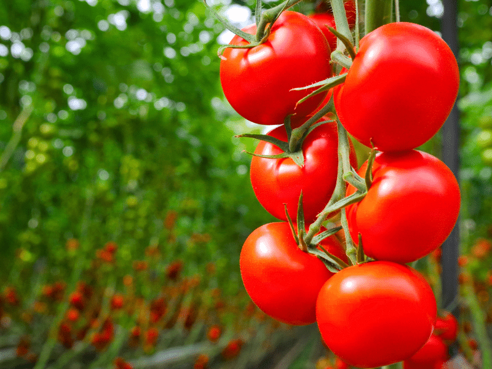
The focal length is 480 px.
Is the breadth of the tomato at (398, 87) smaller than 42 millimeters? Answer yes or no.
No.
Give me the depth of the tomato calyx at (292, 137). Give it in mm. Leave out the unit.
276
